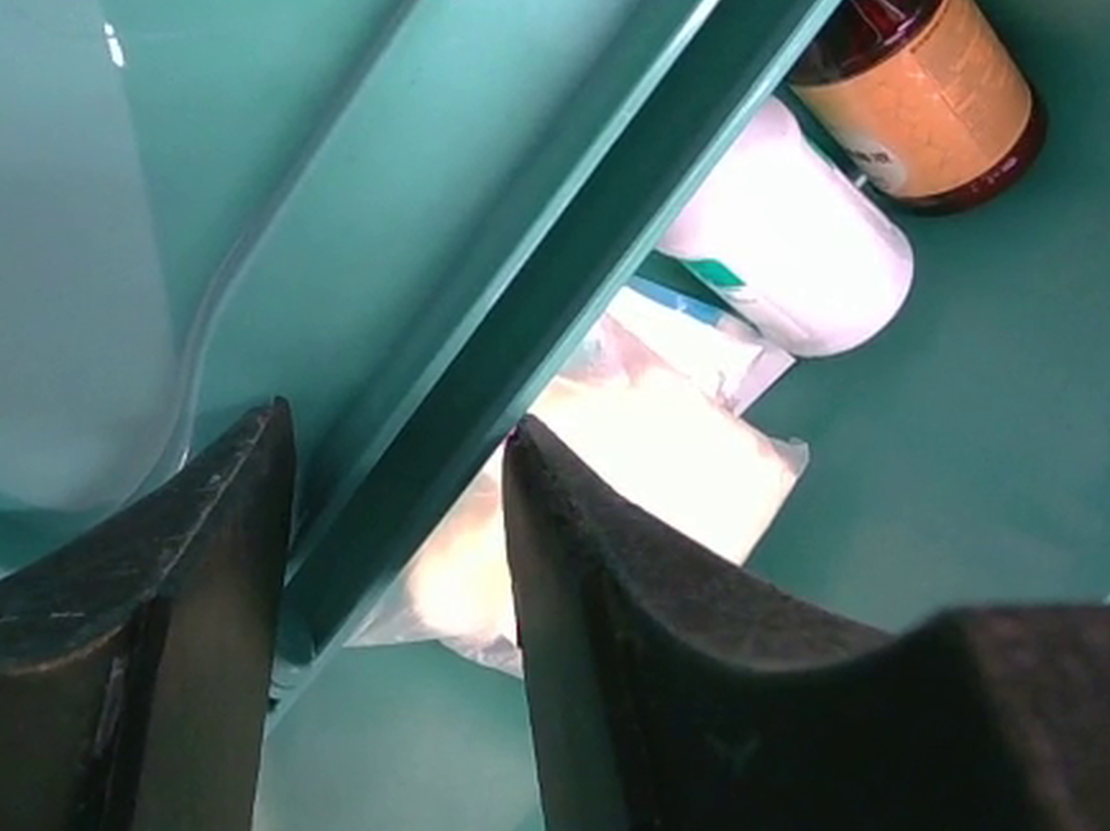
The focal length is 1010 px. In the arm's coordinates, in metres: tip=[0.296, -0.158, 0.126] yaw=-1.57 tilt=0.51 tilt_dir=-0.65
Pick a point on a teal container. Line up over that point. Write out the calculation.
Teal container: pixel (121, 60)
Where the gripper would land: (394, 423)
Error right in the picture ≈ -0.032 m
Error up in the picture ≈ 0.053 m
Picture right, in the arm's axes = (cos(yaw), sin(yaw)) = (cos(-1.57), sin(-1.57)) = (0.001, -1.000)
Picture up, in the arm's axes = (-sin(yaw), cos(yaw)) = (1.000, 0.001)
Move = error right * picture right + error up * picture up = -0.032 * (0.001, -1.000) + 0.053 * (1.000, 0.001) = (0.053, 0.032) m
Goal = tip + move = (0.296, -0.158) + (0.053, 0.032) = (0.349, -0.126) m
Length of the move = sqrt(0.053^2 + 0.032^2) = 0.062 m
Already lined up (within 0.02 m)? 0.062 >= 0.02, so no
